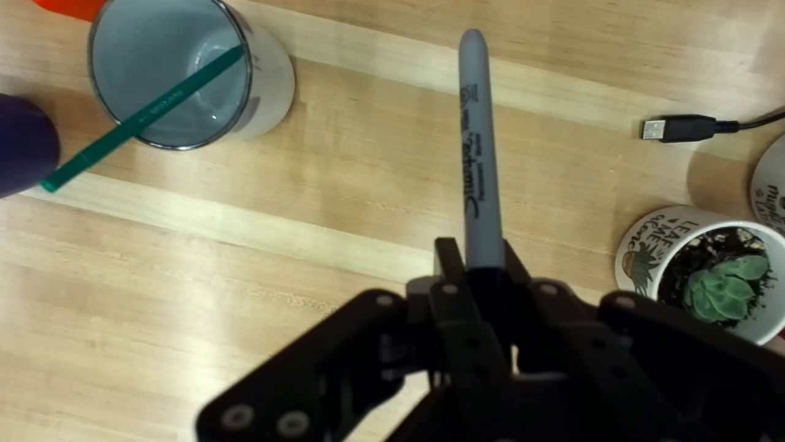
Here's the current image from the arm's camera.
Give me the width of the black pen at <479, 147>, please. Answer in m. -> Around 0.011 m across.
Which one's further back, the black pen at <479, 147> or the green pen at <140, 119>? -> Farther: the green pen
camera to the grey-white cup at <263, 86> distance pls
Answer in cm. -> Somewhere near 22.0 cm.
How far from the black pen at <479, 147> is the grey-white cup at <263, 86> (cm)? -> I get 12.0 cm.
